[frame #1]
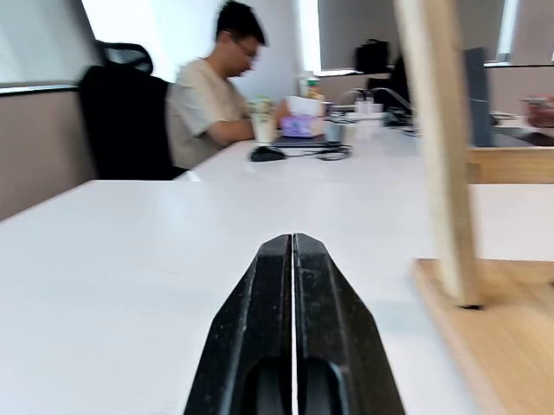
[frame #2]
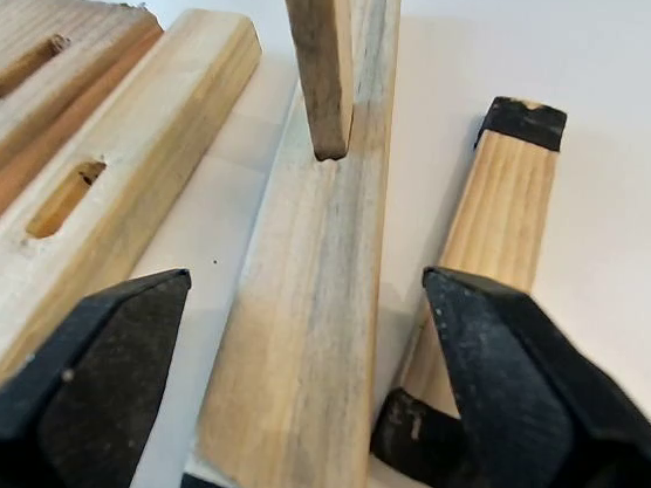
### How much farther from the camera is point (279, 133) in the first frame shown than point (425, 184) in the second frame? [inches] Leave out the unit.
31.3

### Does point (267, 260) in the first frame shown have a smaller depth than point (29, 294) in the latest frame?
Yes.

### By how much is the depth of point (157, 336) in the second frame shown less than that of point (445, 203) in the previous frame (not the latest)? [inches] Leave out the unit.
4.0

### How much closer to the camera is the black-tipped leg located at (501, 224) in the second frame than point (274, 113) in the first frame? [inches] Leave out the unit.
31.1

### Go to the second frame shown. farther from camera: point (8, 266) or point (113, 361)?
point (8, 266)

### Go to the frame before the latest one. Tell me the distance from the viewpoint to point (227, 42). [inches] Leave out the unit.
38.9

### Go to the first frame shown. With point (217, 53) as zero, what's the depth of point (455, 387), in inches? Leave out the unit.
-33.1

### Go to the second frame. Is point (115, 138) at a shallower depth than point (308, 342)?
No.

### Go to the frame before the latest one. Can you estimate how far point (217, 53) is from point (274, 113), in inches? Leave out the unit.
14.5

